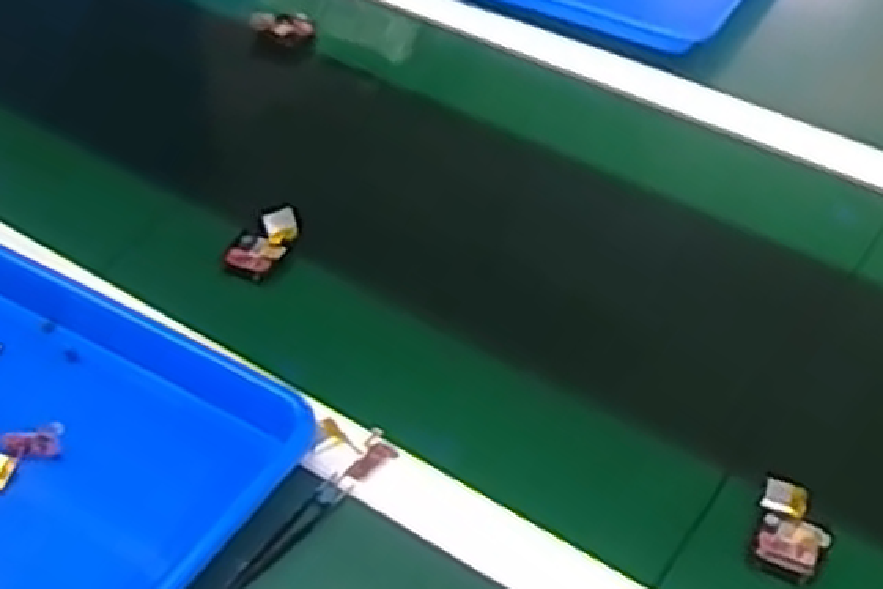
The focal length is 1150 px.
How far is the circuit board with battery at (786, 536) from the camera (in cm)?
61.5
